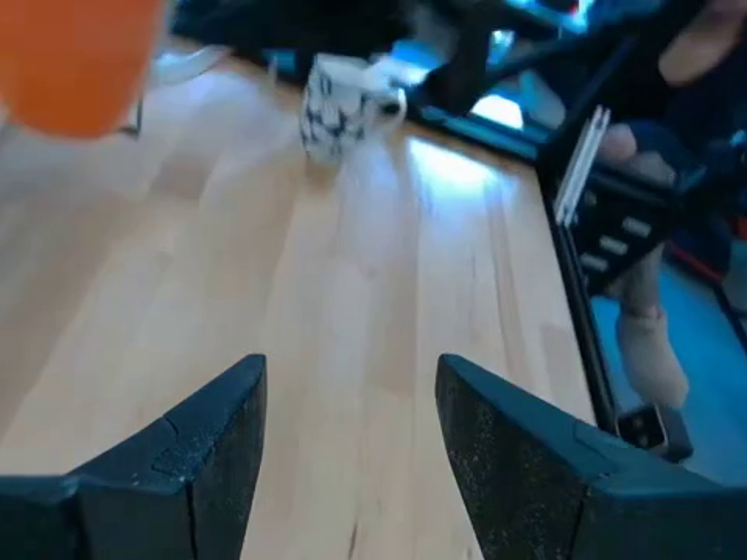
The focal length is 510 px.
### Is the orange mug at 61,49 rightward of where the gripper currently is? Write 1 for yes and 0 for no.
0

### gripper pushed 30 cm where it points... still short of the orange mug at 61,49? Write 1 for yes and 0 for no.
0

